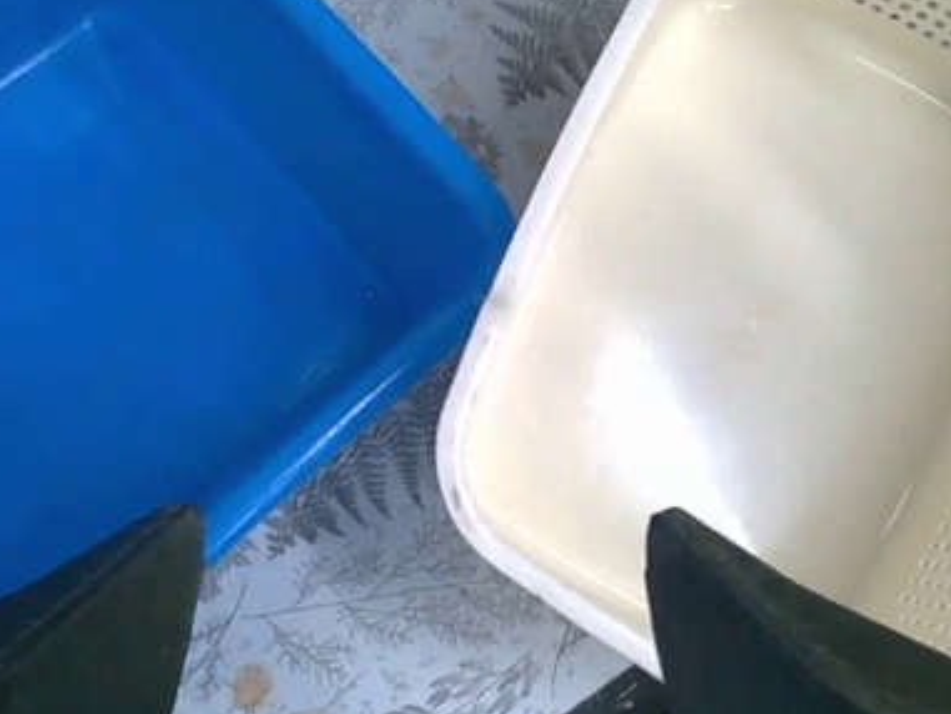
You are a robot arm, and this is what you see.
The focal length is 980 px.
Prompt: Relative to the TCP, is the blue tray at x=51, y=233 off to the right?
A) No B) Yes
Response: A

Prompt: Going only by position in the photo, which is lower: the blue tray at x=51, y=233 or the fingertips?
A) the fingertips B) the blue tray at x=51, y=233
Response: A

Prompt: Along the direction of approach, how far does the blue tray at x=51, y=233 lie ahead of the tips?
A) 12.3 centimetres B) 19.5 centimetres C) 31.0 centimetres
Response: C

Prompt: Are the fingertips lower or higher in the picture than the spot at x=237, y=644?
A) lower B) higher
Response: B

